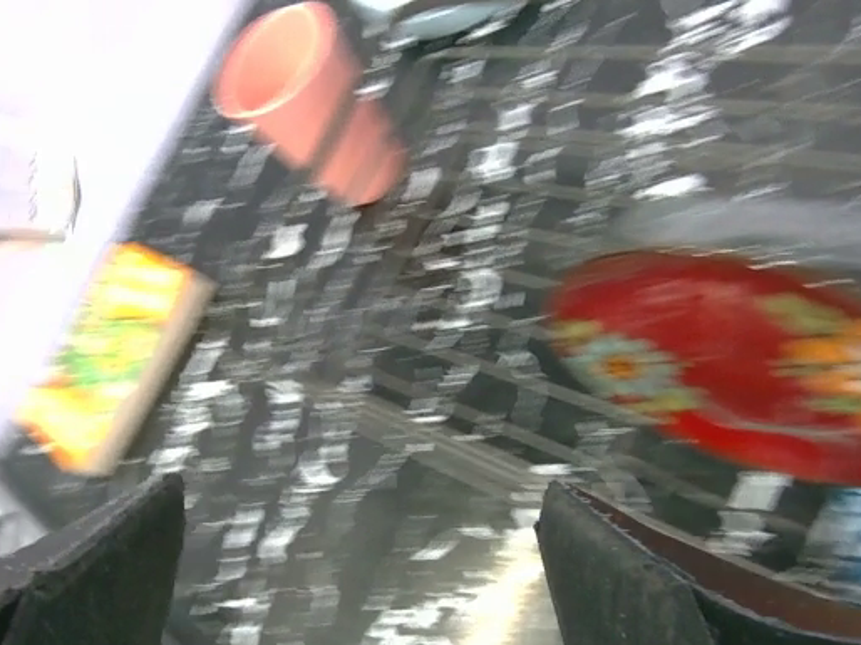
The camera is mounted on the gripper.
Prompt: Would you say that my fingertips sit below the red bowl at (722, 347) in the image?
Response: yes

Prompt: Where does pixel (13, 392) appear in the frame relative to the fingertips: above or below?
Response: above

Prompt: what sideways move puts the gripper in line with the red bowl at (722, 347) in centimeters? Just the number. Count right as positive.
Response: 14.9

